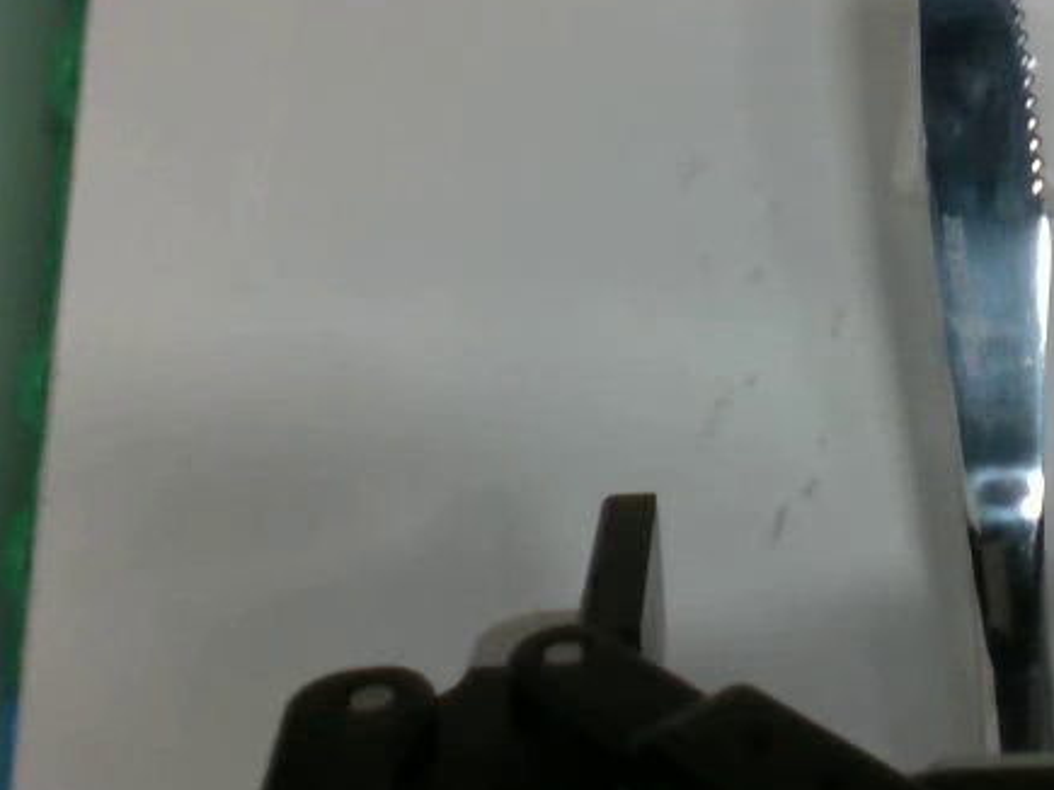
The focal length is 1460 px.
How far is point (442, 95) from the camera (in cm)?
24.7
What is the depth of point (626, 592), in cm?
15.3
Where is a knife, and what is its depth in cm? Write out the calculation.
Location: (987, 238)
Edges: (936, 267), (1050, 257)
Apparent span = sqrt((1050 - 936)^2 + (267 - 257)^2) = 114 px
True span ≈ 1.7 cm
Depth = focal length * true span / apparent span = 1460 * 1.7 / 114 = 21.8 cm
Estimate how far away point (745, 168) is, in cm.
24.0
